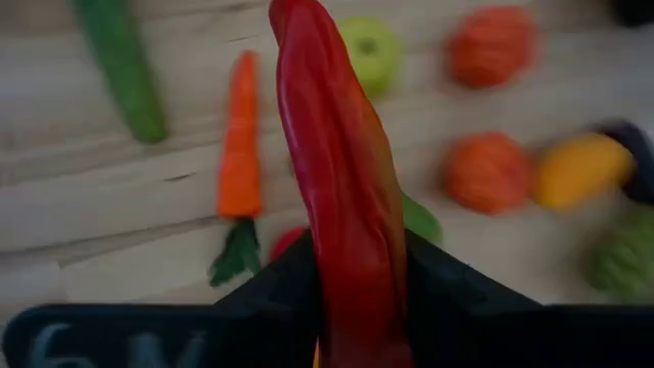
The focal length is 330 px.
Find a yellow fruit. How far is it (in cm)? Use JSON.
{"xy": [587, 165], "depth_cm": 32.3}
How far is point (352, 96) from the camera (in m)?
0.084
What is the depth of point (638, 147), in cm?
36.3
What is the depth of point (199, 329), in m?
0.035
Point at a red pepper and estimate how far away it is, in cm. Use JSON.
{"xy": [339, 148], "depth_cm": 8.3}
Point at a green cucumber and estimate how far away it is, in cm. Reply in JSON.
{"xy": [105, 19], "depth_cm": 24.0}
